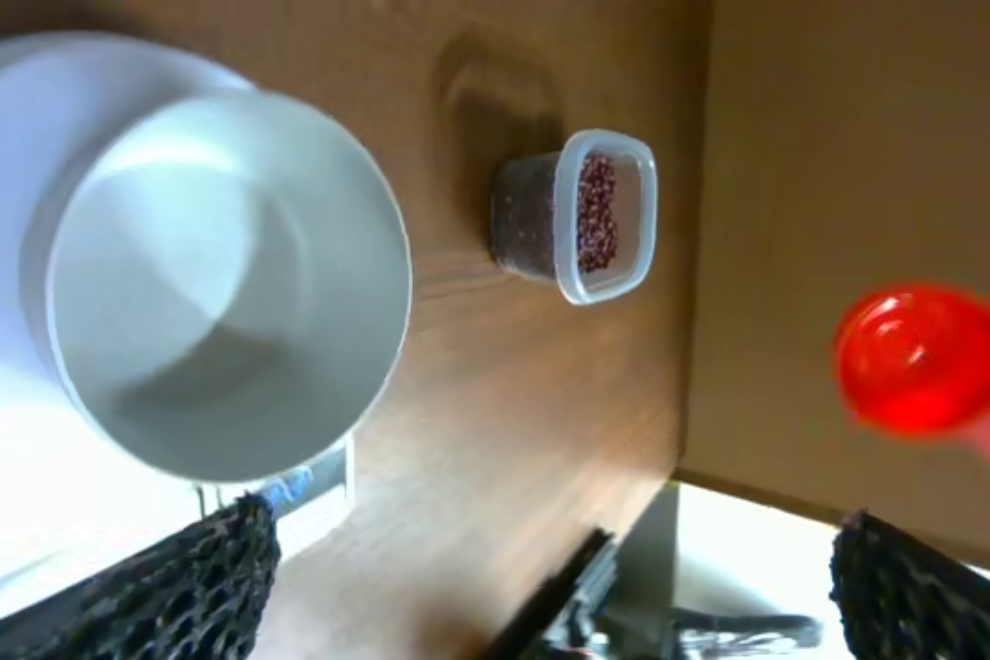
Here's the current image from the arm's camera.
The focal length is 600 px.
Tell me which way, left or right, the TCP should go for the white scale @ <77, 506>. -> left
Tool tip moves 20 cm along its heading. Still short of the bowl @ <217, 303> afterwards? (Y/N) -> N
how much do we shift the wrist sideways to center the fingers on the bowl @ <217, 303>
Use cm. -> left 12.4 cm
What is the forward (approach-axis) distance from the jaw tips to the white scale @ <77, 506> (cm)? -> 8.0 cm
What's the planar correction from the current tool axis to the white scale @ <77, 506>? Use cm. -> left 16.3 cm / down 6.7 cm
